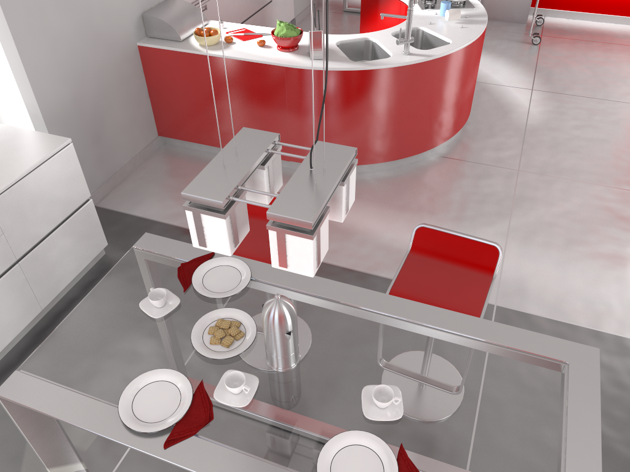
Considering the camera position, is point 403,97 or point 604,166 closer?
point 403,97

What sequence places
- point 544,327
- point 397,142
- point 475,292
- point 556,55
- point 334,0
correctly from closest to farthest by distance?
point 475,292 < point 544,327 < point 397,142 < point 556,55 < point 334,0

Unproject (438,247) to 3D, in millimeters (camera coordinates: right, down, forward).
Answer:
(553, 54, 2433)

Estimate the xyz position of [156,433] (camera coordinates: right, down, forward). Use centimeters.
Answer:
(-45, 56, 153)

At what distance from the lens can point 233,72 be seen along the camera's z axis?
12.9 feet

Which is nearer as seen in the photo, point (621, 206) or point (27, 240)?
point (27, 240)

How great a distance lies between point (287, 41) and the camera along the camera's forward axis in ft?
12.5

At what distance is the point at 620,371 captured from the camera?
2.85 meters

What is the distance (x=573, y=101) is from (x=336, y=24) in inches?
120

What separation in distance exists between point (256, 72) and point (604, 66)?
397cm

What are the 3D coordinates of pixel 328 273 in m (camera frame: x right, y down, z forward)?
(0.08, 0.24, 3.43)

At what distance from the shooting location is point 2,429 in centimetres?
264

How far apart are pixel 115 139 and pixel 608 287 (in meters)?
3.52

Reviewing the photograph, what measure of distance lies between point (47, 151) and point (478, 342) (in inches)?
95.0

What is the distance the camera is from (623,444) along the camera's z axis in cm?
254

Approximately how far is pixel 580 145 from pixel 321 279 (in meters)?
3.49

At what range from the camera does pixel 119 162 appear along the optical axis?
4.20m

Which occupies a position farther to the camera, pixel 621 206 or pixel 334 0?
pixel 334 0

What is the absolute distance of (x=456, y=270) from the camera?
2.38 m

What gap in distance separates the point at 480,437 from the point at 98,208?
10.8 feet

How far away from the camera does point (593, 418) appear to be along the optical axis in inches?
60.9

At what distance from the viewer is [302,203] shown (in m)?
1.13

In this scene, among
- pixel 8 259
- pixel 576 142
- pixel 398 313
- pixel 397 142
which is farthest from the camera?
pixel 576 142
